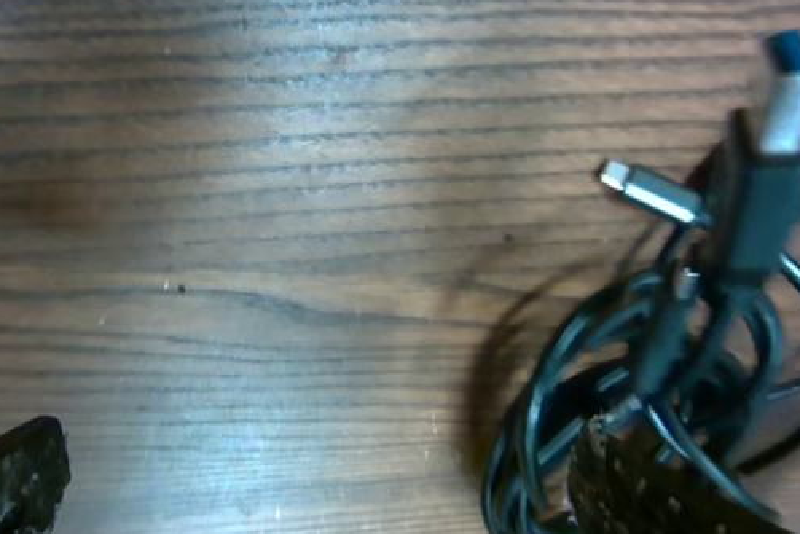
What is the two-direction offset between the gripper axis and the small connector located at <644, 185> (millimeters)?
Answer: Move the gripper 101 millimeters right and 24 millimeters up.
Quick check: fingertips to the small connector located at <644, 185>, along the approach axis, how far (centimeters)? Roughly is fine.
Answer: 9 centimeters.
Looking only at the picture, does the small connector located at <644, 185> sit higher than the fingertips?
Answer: Yes.
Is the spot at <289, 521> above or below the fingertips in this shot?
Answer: The spot at <289, 521> appears below the fingertips in the shot.
